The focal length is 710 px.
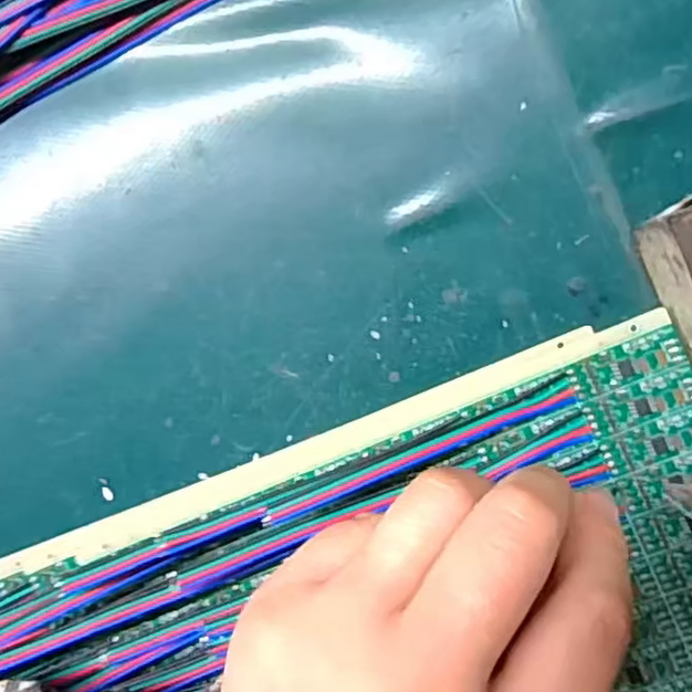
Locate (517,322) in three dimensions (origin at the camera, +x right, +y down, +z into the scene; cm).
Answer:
(5.2, -0.7, 21.9)

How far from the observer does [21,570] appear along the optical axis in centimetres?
22.7

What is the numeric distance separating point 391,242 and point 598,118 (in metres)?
0.07

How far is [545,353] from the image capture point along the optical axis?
214 millimetres

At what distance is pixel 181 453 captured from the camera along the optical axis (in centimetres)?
22.7

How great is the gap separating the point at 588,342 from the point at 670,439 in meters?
0.04

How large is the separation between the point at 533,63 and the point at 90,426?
18.1 cm

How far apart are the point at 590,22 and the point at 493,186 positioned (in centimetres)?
5.4

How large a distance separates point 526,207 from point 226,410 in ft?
0.37

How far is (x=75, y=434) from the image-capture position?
232mm

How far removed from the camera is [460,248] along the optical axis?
0.22 meters

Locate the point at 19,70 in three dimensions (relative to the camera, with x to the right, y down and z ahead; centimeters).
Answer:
(-10.4, -8.7, 21.6)

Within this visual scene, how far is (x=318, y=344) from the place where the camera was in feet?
0.73

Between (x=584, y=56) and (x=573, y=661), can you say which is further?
(x=584, y=56)

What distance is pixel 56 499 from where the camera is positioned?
0.23 meters

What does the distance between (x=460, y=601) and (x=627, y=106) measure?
15.2 centimetres

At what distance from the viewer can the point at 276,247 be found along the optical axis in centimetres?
22.2

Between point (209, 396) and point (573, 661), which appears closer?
point (573, 661)

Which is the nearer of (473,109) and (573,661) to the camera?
(573,661)

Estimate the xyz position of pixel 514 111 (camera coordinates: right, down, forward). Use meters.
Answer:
(0.050, -0.071, 0.216)

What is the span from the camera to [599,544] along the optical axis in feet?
0.58
